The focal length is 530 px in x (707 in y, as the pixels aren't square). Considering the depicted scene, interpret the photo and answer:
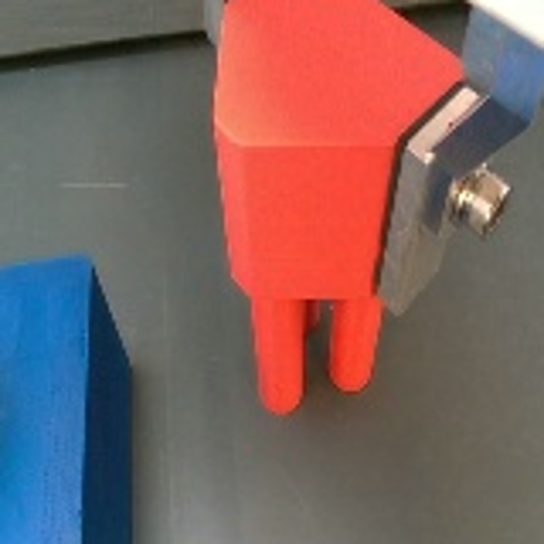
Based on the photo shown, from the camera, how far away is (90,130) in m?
0.26

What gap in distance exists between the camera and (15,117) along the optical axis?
0.26 m

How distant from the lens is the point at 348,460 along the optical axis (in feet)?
0.59

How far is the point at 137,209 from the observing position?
0.767 feet

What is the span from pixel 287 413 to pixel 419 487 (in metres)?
0.05

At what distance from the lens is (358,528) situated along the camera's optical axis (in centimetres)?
16.9

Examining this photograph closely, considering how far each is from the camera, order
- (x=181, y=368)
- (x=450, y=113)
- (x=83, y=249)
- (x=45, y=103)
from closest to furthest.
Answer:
(x=450, y=113) < (x=181, y=368) < (x=83, y=249) < (x=45, y=103)

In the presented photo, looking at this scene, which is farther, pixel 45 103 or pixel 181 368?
pixel 45 103

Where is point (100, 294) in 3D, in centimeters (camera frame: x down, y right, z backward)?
(0.5, -5.3, -16.5)

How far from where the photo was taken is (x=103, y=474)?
145mm

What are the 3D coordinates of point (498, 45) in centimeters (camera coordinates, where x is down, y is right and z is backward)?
(-3.2, 4.3, -10.1)

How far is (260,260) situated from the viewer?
0.13 m

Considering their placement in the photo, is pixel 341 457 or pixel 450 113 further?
pixel 341 457

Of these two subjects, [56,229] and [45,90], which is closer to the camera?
[56,229]

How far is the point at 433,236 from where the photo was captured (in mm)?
127

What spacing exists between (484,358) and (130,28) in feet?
0.68

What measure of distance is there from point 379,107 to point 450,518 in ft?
0.35

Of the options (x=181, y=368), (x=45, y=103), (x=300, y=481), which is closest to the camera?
(x=300, y=481)

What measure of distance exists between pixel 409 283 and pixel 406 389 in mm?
67

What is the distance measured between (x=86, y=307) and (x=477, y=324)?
0.14 metres

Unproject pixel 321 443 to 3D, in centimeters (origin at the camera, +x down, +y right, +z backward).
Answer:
(4.5, 1.7, -18.3)

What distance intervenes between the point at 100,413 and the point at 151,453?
39mm

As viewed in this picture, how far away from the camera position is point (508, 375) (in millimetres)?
193
